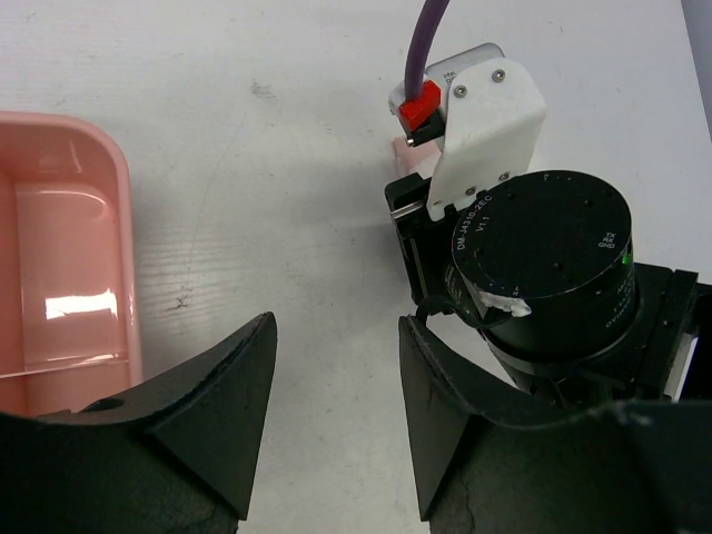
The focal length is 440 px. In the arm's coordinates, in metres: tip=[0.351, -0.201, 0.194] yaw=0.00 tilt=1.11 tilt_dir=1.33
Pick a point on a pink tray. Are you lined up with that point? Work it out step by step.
Pink tray: at (70, 349)
Going straight down, the gripper lands at: (242, 335)
Gap right in the image ≈ -0.103 m
Gap up in the image ≈ -0.012 m
Image right, in the arm's axes = (cos(yaw), sin(yaw)) = (cos(0.00), sin(0.00)) = (1.000, 0.000)
Image up, in the arm's axes = (-sin(yaw), cos(yaw)) = (0.000, 1.000)
Move = gap right · image right + gap up · image up = -0.103 · (1.000, 0.000) + (-0.012) · (0.000, 1.000) = (-0.103, -0.012) m
Goal = tip + move = (0.351, -0.201) + (-0.103, -0.012) = (0.248, -0.213) m
Distance to move = √((-0.103)² + (-0.012)²) = 0.104 m
Lined up (within 0.02 m)? 0.104 ≥ 0.02, so no
